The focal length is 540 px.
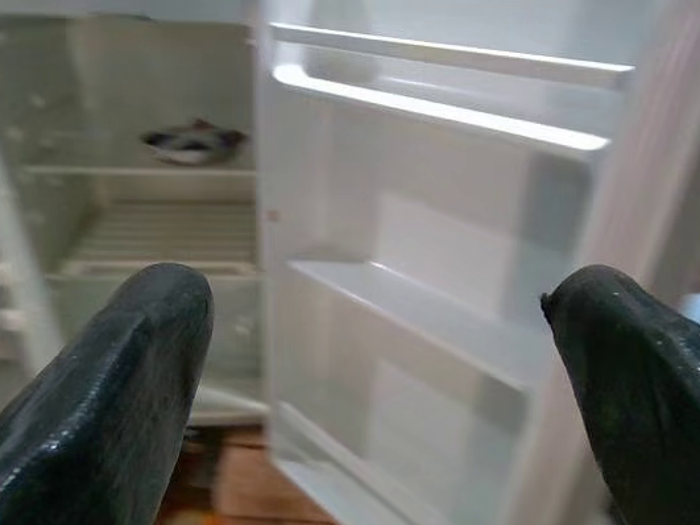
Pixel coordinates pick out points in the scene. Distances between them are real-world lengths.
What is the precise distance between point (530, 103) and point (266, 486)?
728 mm

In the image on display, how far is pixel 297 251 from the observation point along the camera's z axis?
1.987 ft

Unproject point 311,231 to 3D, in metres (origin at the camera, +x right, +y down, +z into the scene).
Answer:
(-0.044, -0.035, 0.606)

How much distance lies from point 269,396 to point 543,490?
0.378 m

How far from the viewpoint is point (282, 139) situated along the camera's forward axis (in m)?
0.541

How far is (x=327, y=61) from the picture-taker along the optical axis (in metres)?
0.514

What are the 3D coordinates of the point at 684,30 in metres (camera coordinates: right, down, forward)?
(0.180, -0.125, 0.286)

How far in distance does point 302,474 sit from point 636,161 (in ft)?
1.947

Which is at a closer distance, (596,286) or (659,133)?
(596,286)

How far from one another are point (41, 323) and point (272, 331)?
42.0cm

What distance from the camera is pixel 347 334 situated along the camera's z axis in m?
0.641

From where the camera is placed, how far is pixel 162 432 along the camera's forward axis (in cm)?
7.7

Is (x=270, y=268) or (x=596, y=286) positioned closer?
(x=596, y=286)

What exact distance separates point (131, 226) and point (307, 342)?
0.474 m

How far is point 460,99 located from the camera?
415 millimetres

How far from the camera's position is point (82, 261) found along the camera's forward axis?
836 millimetres

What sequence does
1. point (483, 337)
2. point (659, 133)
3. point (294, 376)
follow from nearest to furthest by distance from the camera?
point (659, 133) → point (483, 337) → point (294, 376)

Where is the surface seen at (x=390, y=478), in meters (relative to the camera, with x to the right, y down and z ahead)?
(0.055, 0.291, 0.707)

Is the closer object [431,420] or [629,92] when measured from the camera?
[629,92]

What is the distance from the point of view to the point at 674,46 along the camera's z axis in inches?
11.48

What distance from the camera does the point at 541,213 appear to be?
1.414ft

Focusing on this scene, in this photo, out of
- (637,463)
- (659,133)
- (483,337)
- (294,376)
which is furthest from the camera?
(294,376)
